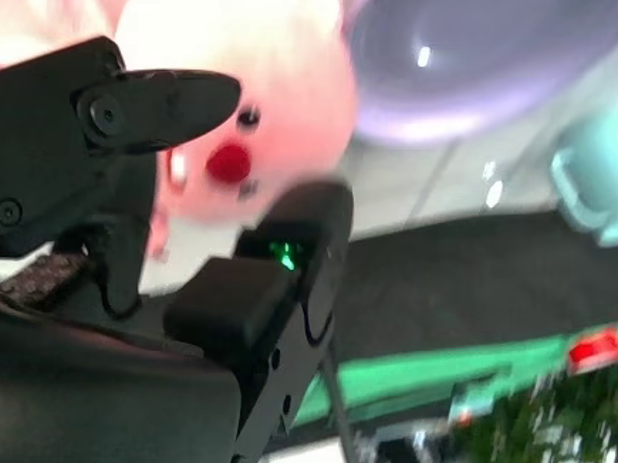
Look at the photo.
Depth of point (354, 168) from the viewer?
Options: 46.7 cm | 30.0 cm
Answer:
46.7 cm
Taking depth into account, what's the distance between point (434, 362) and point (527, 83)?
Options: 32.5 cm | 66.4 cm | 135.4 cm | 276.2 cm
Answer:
66.4 cm
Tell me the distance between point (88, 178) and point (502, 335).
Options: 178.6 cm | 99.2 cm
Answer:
99.2 cm
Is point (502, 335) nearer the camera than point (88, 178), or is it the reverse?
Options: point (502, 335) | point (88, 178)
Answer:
point (88, 178)
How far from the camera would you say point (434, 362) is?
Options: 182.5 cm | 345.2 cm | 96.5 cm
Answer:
96.5 cm
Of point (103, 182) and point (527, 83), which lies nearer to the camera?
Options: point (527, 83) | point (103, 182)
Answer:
point (103, 182)
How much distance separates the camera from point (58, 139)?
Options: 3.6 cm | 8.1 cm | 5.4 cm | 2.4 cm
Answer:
8.1 cm
